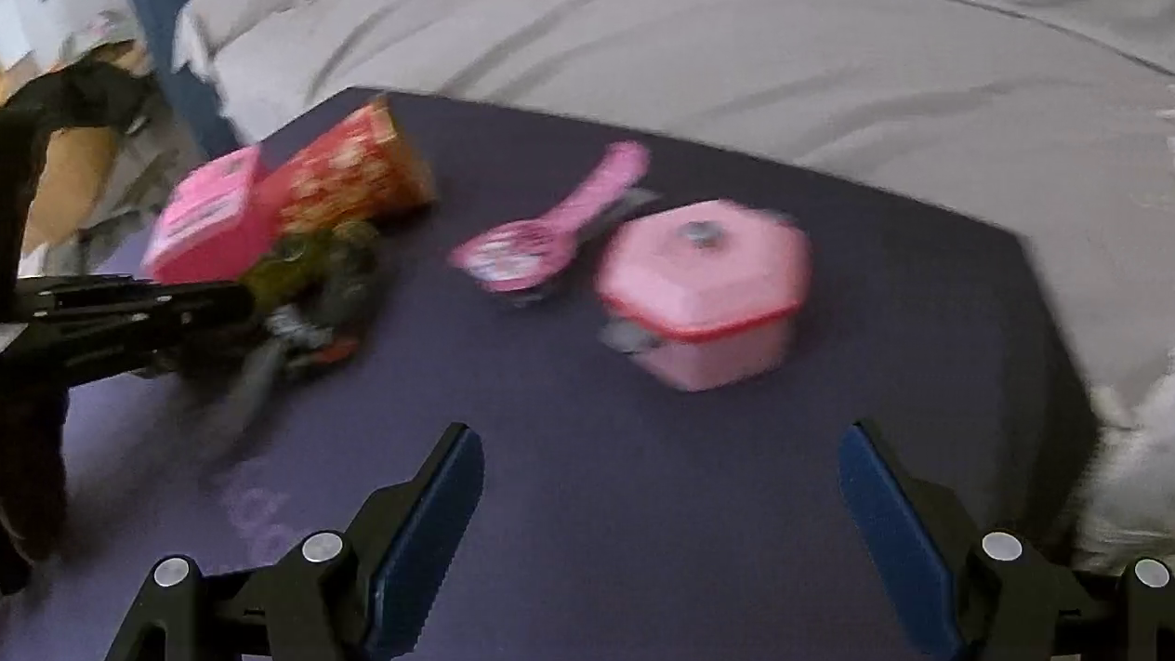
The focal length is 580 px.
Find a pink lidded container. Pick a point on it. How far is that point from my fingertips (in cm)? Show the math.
Where the fingertips would meet: pixel (665, 442), depth ≈ 12.9 cm
Pink lidded container: pixel (706, 299), depth ≈ 17.4 cm
Ahead = object depth − fingertip depth = 17.4 − 12.9 = 4.5 cm
Right of the fingertips ≈ 1.3 cm
Down from the fingertips ≈ -3.2 cm
Total distance = √(ahead² + right² + down²) = √(4.5² + 1.3² + (-3.2)²) = 5.7 cm
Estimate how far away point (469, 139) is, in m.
0.356
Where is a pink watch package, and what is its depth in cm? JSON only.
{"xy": [557, 225], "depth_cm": 24.4}
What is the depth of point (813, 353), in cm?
19.7
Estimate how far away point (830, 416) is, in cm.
17.8
